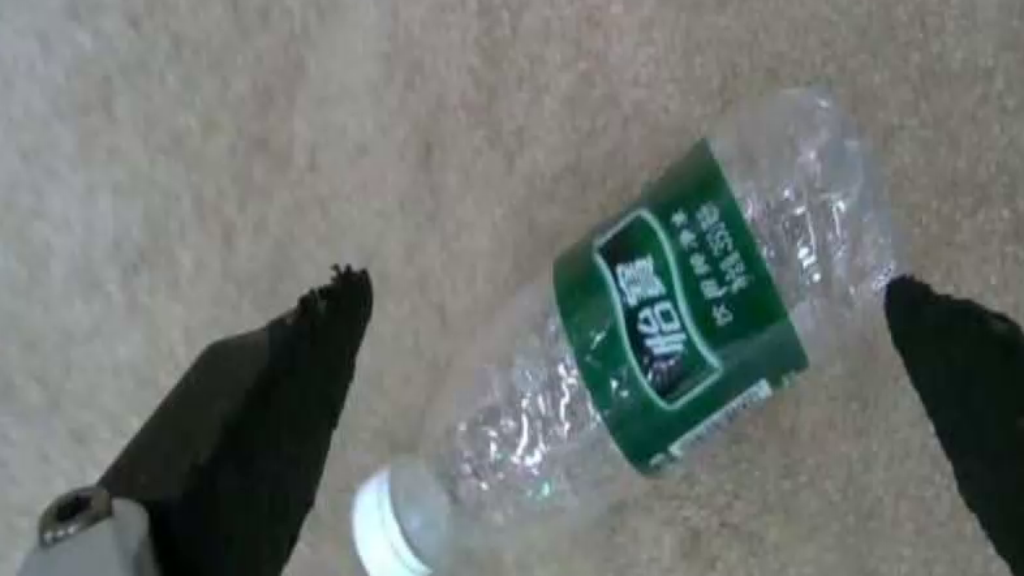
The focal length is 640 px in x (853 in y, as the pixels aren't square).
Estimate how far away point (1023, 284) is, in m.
0.24
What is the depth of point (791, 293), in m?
0.17
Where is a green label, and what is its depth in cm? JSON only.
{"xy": [680, 331], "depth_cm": 17.4}
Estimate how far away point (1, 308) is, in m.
0.26
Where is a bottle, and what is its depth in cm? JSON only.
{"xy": [723, 286], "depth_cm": 17.1}
